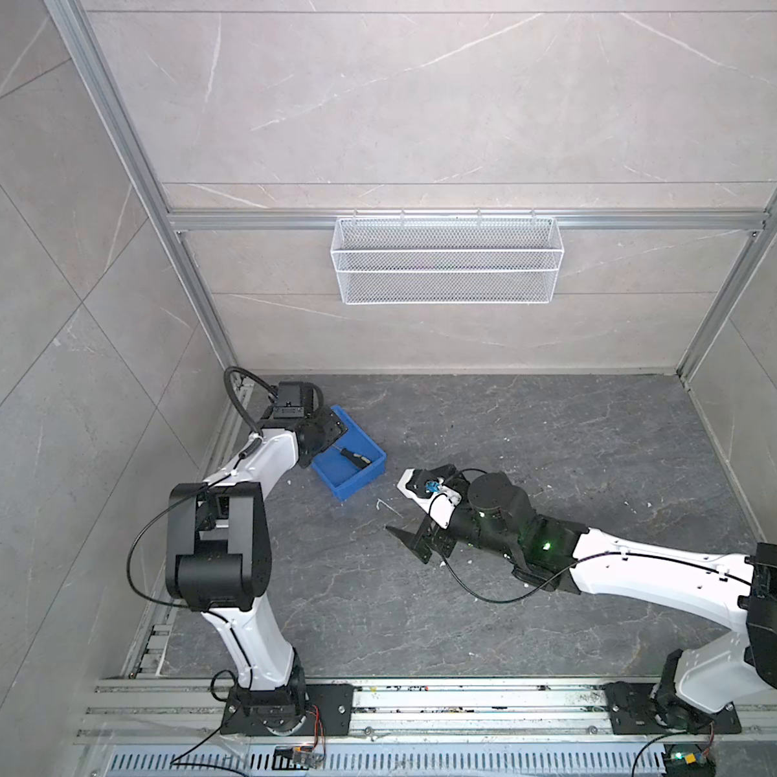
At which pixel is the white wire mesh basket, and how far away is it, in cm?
(367, 268), 102.6 cm
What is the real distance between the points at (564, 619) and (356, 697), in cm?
37.8
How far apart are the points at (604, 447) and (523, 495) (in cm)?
58.8
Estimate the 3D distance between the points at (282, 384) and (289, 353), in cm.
47.8
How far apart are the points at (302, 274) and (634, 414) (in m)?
0.848
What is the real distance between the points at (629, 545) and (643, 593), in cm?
5.2
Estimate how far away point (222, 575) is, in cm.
49.6
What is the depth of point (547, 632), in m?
0.828
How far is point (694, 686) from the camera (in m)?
0.612
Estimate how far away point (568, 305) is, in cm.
111.2
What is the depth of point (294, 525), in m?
0.967
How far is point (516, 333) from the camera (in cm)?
118.6
